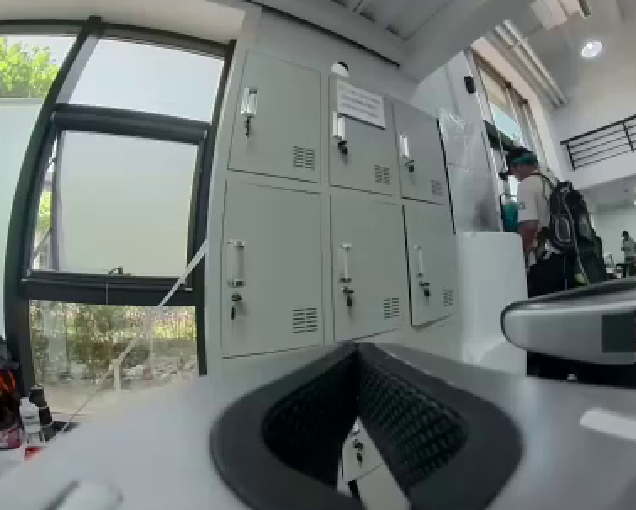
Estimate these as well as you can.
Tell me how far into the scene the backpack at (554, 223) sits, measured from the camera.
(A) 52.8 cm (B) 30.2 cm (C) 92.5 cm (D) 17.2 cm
C
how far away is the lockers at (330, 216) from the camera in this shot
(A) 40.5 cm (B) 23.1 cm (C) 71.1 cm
C
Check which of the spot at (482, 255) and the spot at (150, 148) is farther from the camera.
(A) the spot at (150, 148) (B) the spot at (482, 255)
A
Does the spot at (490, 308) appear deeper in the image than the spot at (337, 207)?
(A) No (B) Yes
B
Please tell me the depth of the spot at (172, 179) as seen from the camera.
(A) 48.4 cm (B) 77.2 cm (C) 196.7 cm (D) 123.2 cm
D
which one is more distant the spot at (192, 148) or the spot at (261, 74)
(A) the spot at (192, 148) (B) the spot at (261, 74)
A
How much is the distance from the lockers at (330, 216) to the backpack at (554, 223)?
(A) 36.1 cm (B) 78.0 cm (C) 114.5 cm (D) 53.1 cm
C
